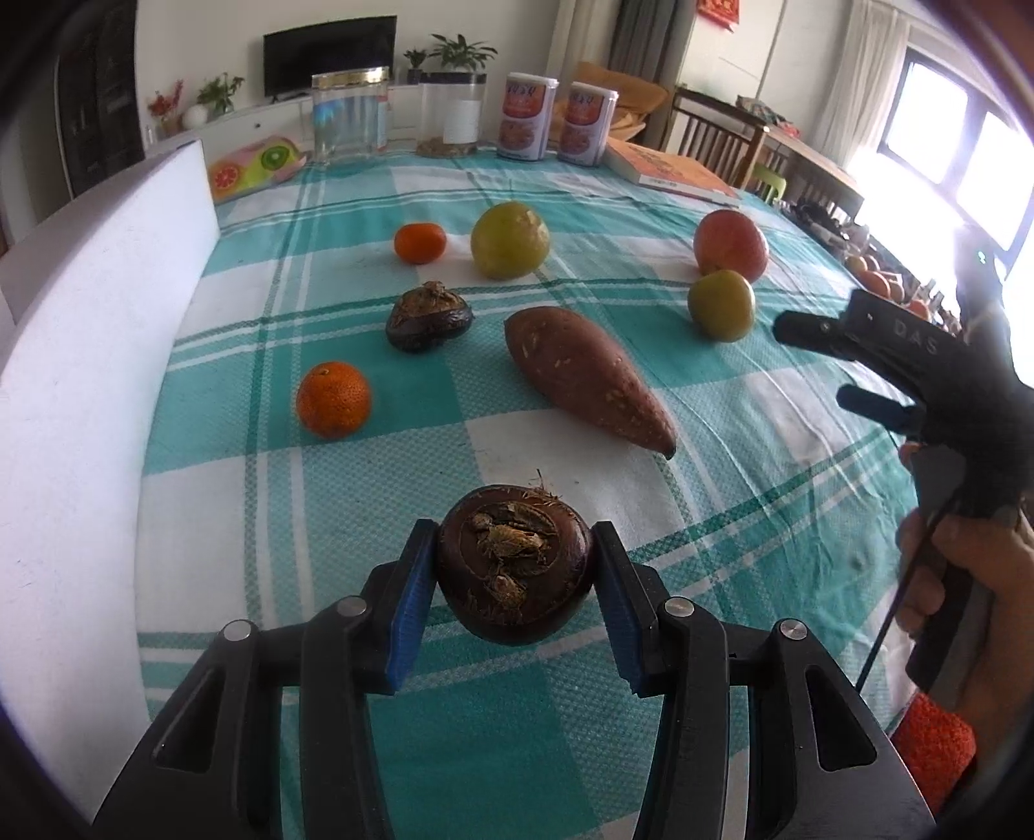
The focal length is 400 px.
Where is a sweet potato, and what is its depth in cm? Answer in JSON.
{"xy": [585, 375], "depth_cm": 16.2}
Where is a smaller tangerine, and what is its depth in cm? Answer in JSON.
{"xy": [420, 243], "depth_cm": 23.2}
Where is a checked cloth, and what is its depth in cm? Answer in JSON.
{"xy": [362, 517], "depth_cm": 14.2}
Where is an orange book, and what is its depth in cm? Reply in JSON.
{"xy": [672, 170], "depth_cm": 45.3}
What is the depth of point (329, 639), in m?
0.061
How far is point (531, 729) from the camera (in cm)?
10.4
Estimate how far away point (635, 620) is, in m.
0.071
